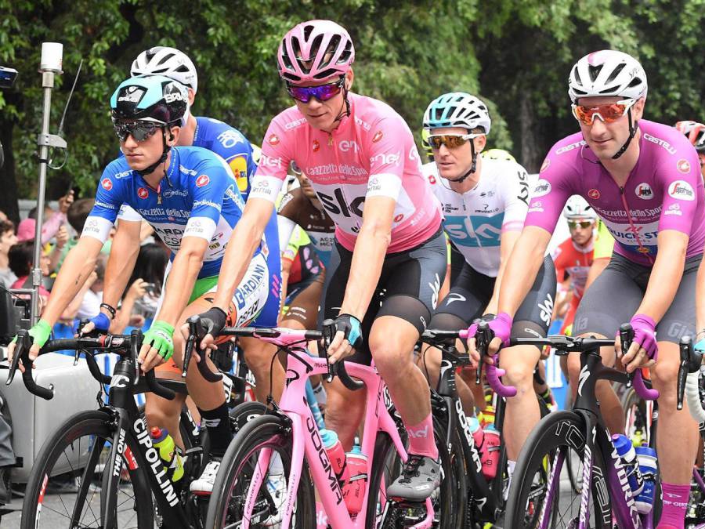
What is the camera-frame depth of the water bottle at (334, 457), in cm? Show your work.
Edges: (324, 429), (342, 477)
Actual size parallel to the image plane ≈ 22.0 cm
Size in pixels = √((342 − 324)² + (477 − 429)²) = 51 px
Focal length ≈ 2540 px
Distance = focal length × actual size / size in pixels = 2540 × 22.0 / 51 = 1095.7 cm
